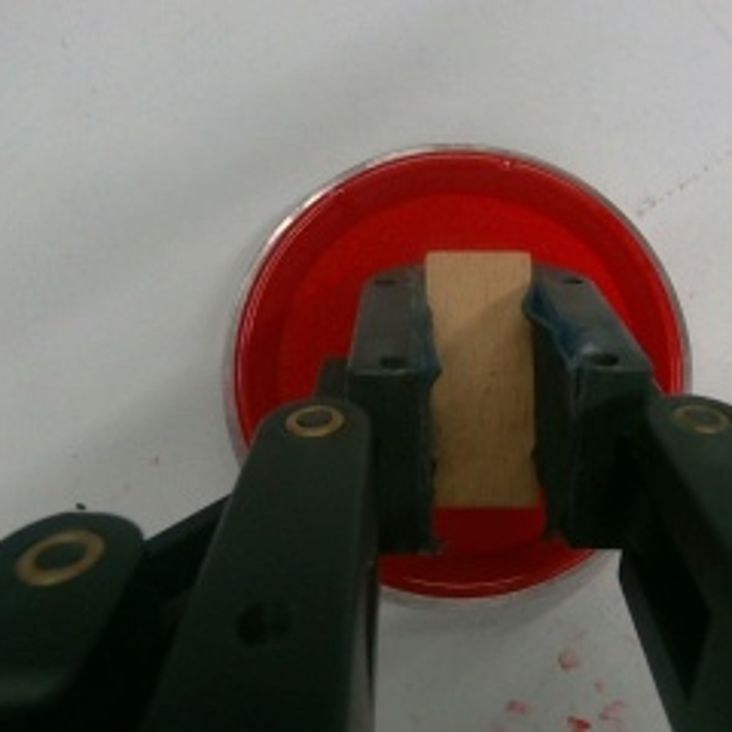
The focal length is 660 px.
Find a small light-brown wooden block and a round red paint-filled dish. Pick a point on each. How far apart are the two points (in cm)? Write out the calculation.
Small light-brown wooden block: pixel (477, 282), depth ≈ 10.2 cm
Round red paint-filled dish: pixel (440, 199), depth ≈ 11.8 cm
Offset in the image plane ≈ 1.8 cm
Depth offset = 11.8 − 10.2 = 1.6 cm
Total distance = √(offset in the image plane² + depth offset²) = √(1.8² + 1.6²) = 2.4 cm
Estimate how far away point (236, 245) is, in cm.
12.8
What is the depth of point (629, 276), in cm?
11.5
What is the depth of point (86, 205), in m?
0.128
